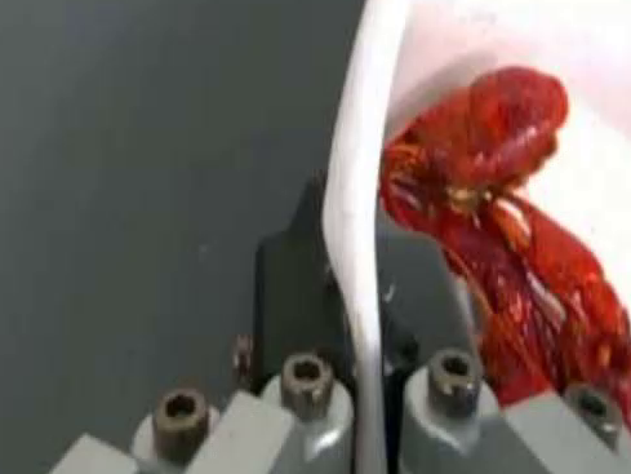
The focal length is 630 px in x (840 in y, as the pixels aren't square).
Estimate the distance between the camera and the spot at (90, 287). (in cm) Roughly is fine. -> 19 centimetres
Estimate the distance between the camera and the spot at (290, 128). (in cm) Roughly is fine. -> 23 centimetres
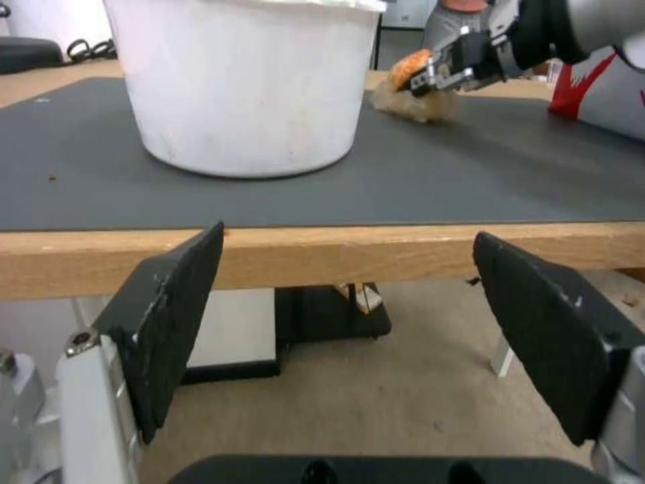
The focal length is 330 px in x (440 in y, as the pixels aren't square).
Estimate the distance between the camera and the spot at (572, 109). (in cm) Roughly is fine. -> 47 centimetres
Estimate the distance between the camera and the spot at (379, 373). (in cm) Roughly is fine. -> 114 centimetres
